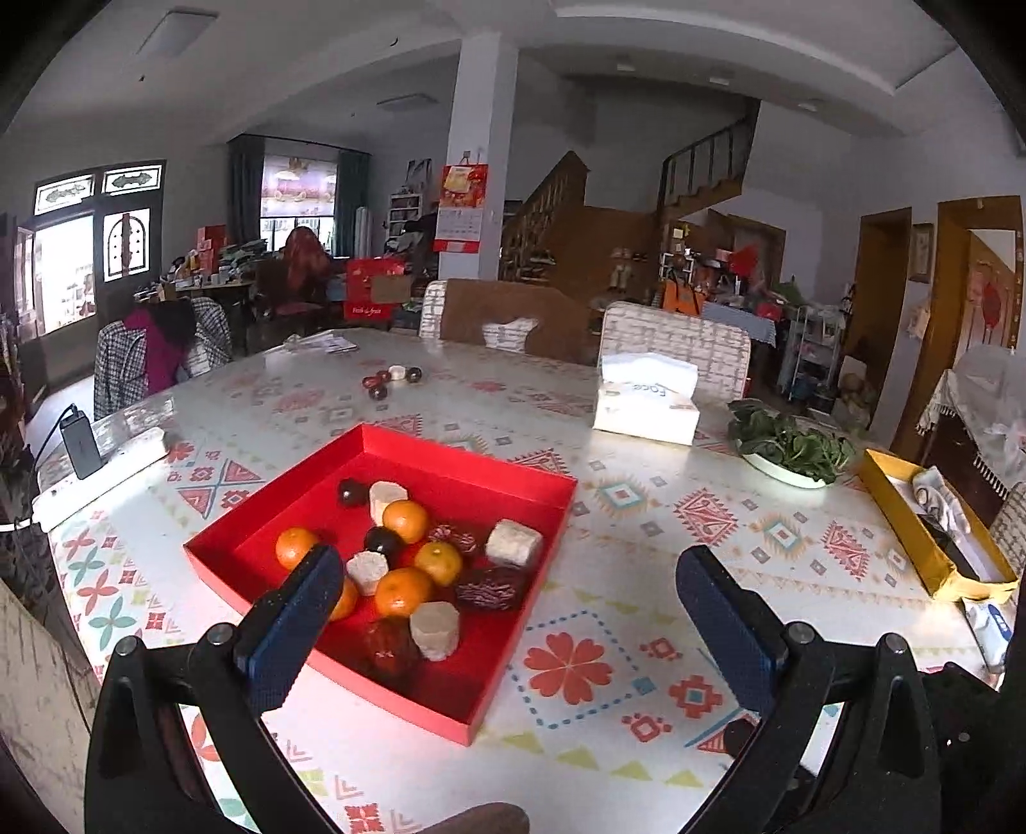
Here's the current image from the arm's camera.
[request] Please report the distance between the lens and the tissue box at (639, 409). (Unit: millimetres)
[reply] about 485 millimetres
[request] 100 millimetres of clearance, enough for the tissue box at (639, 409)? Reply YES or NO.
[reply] YES
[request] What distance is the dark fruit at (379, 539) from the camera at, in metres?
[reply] about 0.264 metres
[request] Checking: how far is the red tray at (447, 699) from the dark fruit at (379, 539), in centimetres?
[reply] about 12.5 centimetres
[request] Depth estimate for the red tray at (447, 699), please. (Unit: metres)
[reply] about 0.180 metres
